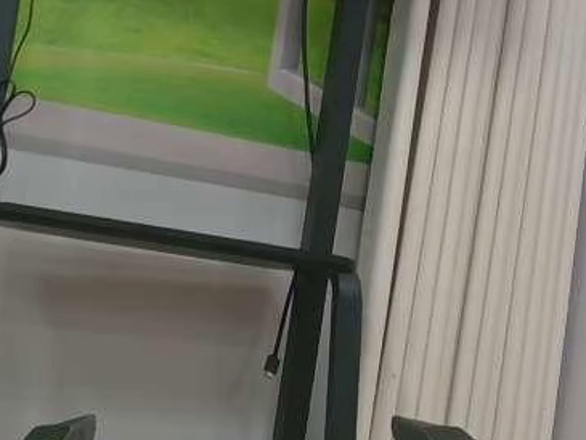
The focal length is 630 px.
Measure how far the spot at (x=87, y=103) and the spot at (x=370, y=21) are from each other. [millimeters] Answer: Roughly 532 mm in a straight line.
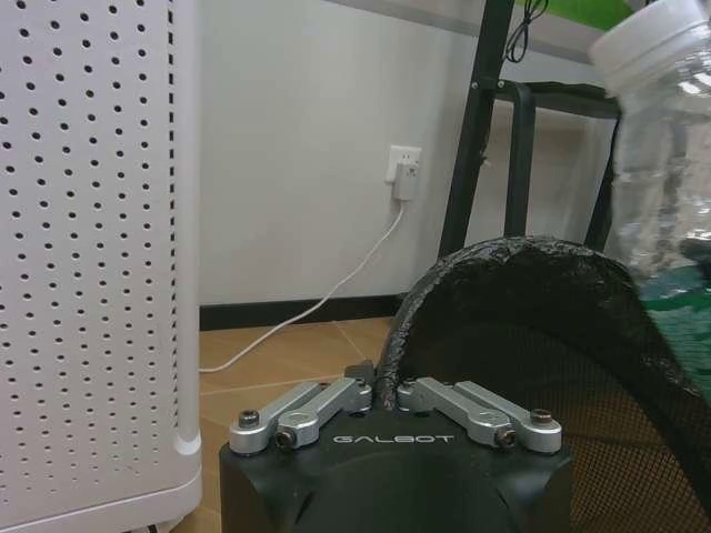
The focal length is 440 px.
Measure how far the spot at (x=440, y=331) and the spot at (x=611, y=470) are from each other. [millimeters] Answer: Roughly 139 mm in a straight line.
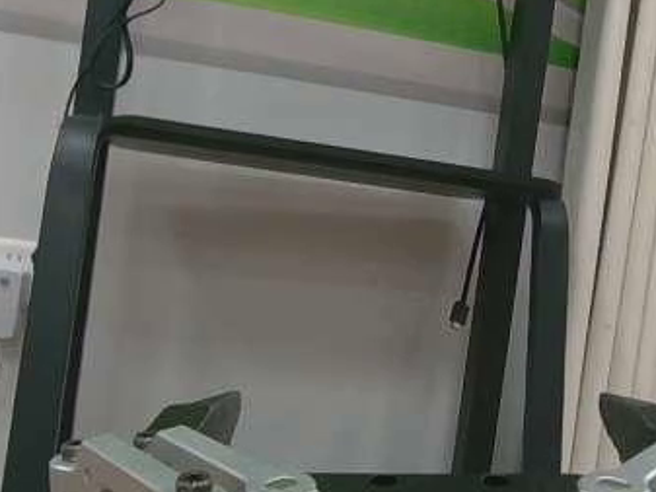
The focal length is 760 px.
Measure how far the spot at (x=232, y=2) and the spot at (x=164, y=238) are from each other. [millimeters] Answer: Roughly 328 mm in a straight line.
